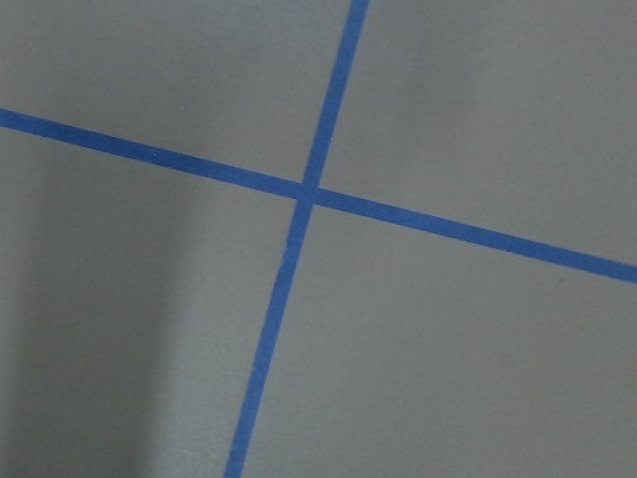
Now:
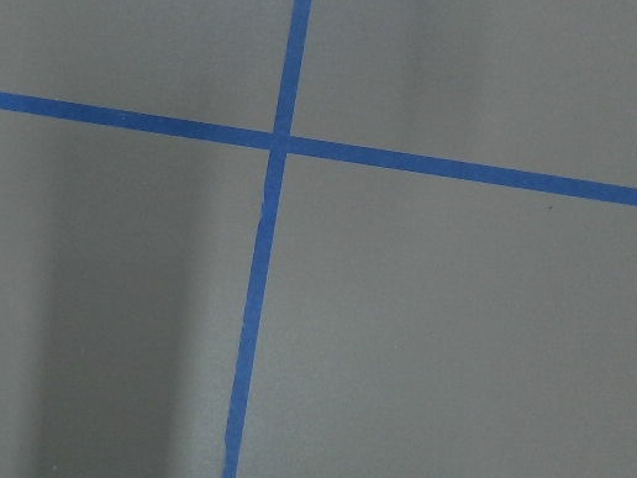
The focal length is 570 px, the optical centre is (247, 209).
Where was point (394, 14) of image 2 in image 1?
[431, 78]
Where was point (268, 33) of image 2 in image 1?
[306, 85]
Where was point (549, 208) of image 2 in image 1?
[561, 280]
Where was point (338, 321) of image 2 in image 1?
[347, 373]
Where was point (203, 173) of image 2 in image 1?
[227, 216]
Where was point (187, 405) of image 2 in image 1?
[189, 444]
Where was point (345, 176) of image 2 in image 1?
[367, 231]
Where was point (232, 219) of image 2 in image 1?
[252, 263]
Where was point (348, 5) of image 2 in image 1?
[387, 65]
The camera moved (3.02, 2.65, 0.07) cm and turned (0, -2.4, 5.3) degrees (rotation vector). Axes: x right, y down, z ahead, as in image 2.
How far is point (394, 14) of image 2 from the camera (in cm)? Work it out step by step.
In image 1: (431, 78)
Lens distortion: small
Corrected for the turn = (431, 78) rotated by (0, 2.4, -5.3) degrees = (445, 58)
Parallax in x = 445 - 394 = 51 px
Pixels from centre = 445 - 247 = 198 px
Depth = (focal length * move right - pixels from centre * move ahead) / parallax = (570 * 3.02 - 198 * 0.07) / 51 = (1721.4 - 13.86) / 51 = 1707.54 / 51 = 33.5 cm
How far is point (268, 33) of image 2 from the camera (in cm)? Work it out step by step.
In image 1: (306, 85)
Lens distortion: small
Corrected for the turn = (306, 85) rotated by (0, 2.4, -5.3) degrees = (318, 78)
Parallax in x = 318 - 268 = 50 px
Pixels from centre = 318 - 247 = 71 px
Depth = (focal length * move right - pixels from centre * move ahead) / parallax = (570 * 3.02 - 71 * 0.07) / 50 = (1721.4 - 4.97) / 50 = 1716.43 / 50 = 34.3 cm
